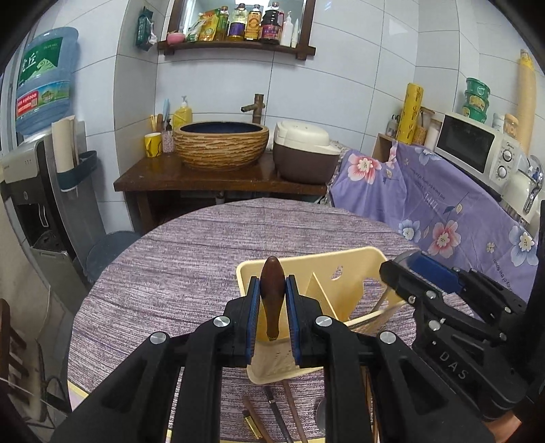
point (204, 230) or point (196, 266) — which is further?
point (204, 230)

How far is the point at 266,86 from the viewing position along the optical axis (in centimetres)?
86.5

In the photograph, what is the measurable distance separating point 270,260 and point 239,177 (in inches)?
23.44

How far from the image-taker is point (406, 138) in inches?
34.33

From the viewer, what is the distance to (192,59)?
71.7cm

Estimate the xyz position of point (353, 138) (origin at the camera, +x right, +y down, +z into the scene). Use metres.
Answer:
(0.476, -0.530, 1.084)

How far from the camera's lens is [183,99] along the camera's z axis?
2.728 ft

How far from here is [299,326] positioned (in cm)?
7.9

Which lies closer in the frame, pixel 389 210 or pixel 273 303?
pixel 273 303

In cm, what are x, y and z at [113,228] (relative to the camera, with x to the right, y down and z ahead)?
(-73.6, 0.1, 76.2)

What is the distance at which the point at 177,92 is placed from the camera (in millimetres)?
804

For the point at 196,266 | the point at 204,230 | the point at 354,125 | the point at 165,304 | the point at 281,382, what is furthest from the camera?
the point at 354,125

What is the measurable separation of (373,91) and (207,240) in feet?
3.904

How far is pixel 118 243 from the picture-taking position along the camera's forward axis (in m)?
0.693

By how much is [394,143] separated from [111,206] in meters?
1.410

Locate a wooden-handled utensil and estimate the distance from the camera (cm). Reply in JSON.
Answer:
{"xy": [271, 299], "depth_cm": 11.6}

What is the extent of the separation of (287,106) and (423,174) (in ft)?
2.466

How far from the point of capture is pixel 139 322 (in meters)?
0.236
